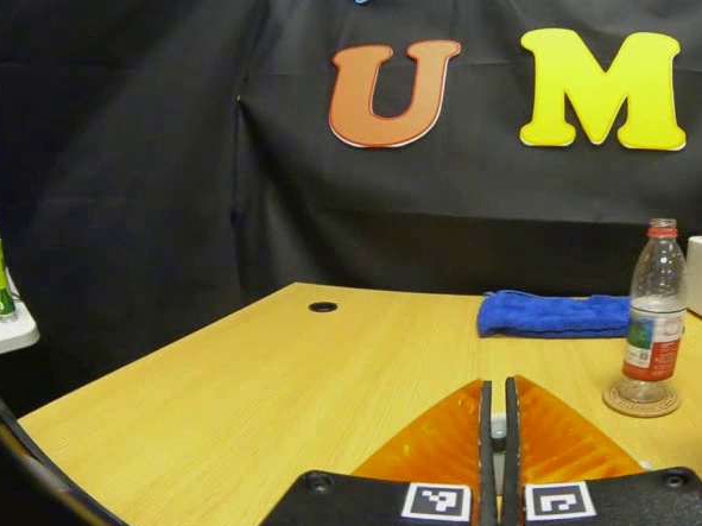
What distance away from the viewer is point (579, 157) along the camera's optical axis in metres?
0.579

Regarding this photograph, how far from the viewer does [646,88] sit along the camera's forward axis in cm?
48.3

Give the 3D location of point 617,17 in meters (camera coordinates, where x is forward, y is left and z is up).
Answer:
(0.482, -0.493, 0.594)

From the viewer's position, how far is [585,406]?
30.5 cm

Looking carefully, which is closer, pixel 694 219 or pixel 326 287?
pixel 694 219

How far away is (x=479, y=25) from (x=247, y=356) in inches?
33.08

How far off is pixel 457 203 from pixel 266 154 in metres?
0.497

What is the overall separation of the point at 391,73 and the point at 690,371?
851mm

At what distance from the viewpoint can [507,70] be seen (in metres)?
0.629

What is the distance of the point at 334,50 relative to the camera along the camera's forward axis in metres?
0.820

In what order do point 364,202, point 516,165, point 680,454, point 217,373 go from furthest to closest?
point 364,202 → point 516,165 → point 217,373 → point 680,454

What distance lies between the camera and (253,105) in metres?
0.873

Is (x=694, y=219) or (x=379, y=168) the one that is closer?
(x=694, y=219)

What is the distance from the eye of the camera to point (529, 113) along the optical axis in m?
0.617

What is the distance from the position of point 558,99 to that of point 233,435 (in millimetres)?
785

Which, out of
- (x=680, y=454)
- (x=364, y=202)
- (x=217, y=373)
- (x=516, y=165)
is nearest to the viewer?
(x=680, y=454)

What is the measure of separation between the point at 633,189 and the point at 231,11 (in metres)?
1.097

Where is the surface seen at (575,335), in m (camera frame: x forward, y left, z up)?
(0.466, -0.311, -0.128)

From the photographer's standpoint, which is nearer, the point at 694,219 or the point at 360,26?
the point at 694,219

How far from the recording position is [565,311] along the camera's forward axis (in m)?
0.516

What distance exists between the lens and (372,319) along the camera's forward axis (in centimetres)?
61.5

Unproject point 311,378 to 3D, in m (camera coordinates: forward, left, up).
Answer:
(0.429, 0.055, -0.150)

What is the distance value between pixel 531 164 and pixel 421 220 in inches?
9.81
